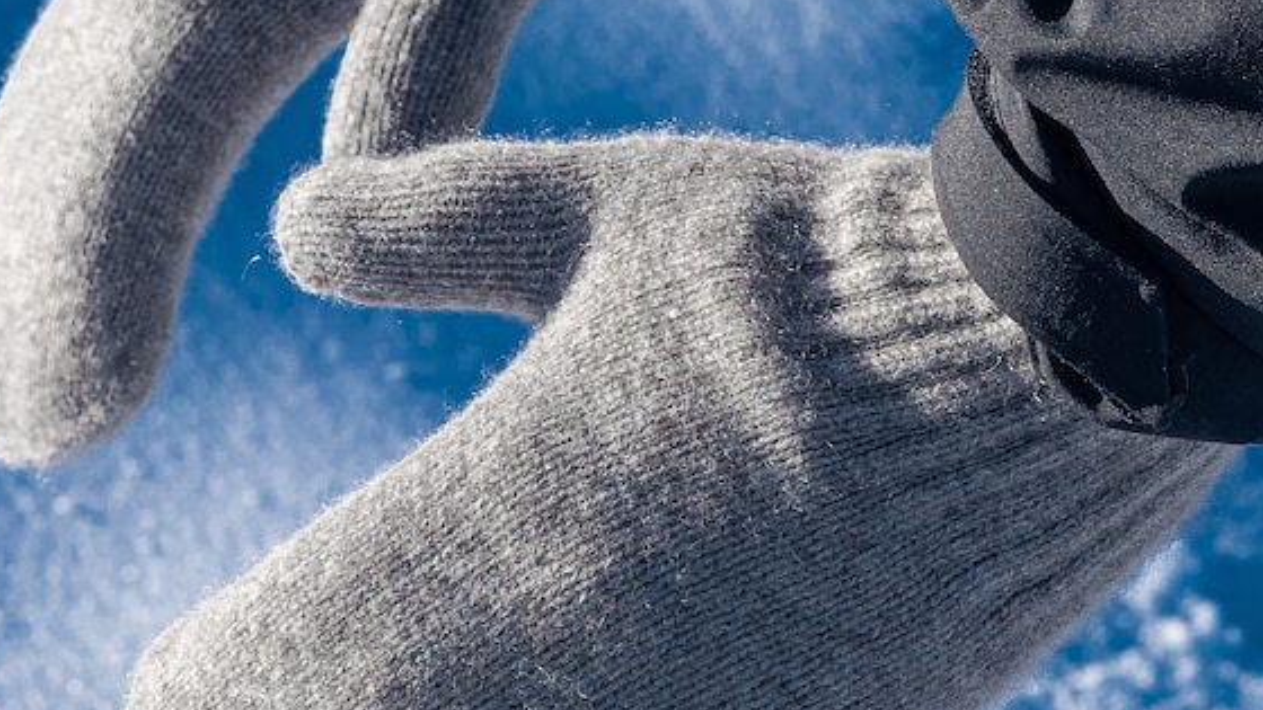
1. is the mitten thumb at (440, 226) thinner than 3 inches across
yes
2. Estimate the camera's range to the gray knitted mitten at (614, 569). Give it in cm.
67.5 centimetres
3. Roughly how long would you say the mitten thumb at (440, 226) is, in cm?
7.0 centimetres
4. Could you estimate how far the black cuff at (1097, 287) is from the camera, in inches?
24.7 inches
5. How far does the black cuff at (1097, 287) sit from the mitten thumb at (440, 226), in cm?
14.8 centimetres
